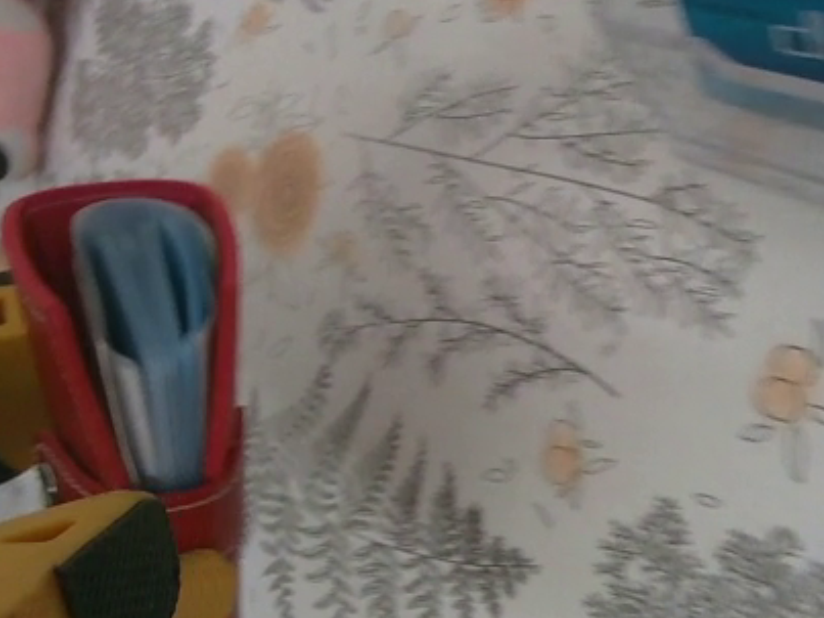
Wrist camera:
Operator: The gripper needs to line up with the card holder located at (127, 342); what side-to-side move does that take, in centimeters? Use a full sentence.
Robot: I need to move sideways to line up with the card holder located at (127, 342), and the move is 7 centimeters to the left.
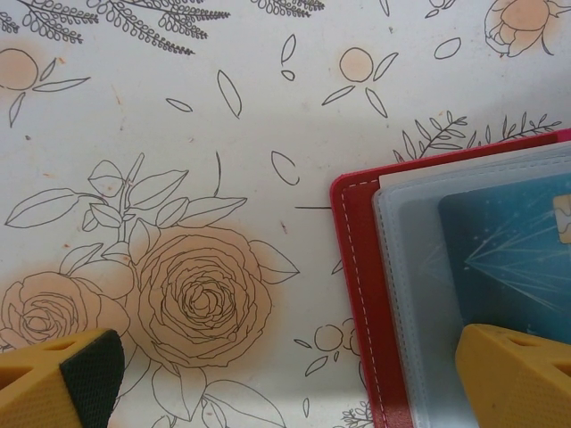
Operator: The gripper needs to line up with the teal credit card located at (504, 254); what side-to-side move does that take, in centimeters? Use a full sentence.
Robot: I need to move sideways to line up with the teal credit card located at (504, 254), and the move is 5 centimeters to the right.
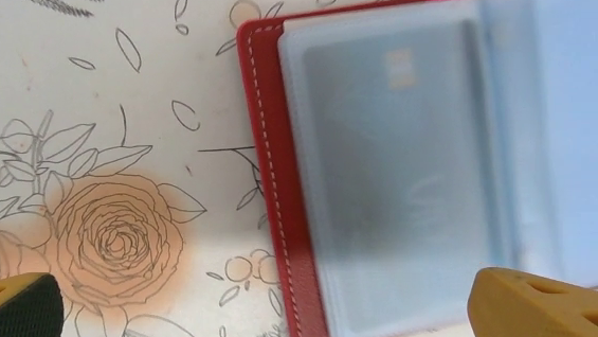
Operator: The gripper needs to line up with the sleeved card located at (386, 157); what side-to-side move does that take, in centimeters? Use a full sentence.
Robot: I need to move sideways to line up with the sleeved card located at (386, 157), and the move is 4 centimeters to the right.
